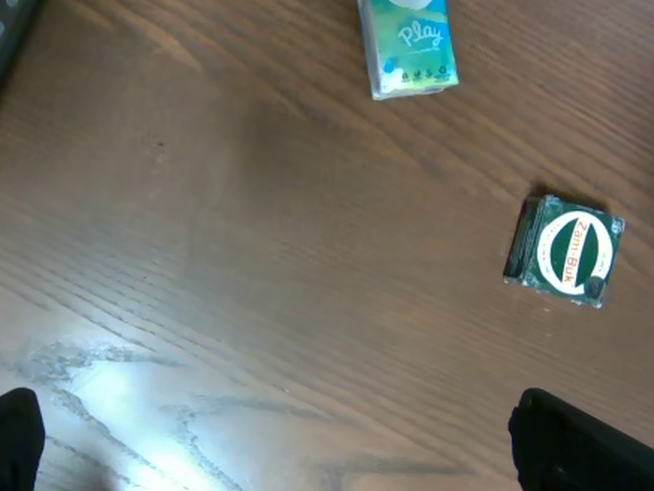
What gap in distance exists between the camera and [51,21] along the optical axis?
288mm

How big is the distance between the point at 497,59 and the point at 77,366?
35.4 centimetres

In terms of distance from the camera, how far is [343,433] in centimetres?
33.8

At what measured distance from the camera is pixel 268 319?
324 mm

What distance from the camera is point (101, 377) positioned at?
0.986ft

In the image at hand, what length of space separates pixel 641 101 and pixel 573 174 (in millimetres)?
76

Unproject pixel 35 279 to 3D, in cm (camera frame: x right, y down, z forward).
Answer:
(-18.6, 2.1, 28.9)

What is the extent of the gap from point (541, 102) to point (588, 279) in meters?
0.128

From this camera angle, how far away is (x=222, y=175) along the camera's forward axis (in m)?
0.314

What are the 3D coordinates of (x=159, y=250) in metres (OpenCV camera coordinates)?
(-0.110, 0.003, 0.307)

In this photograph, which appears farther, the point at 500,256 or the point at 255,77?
the point at 500,256

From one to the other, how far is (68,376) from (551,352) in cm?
33.7

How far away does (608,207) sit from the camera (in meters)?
0.378

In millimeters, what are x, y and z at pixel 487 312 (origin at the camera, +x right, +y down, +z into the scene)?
(112, 47, 359)

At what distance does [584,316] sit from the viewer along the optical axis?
0.376 metres

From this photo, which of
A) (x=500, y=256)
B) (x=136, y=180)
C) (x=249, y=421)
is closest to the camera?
(x=136, y=180)

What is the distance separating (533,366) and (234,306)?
0.221 m

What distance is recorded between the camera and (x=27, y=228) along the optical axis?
288 millimetres

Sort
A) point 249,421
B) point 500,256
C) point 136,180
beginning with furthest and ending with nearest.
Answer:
point 500,256
point 249,421
point 136,180

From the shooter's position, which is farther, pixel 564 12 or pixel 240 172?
pixel 564 12

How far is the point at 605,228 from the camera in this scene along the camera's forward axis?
1.150 ft

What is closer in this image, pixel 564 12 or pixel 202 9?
pixel 202 9

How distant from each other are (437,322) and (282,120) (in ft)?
0.578
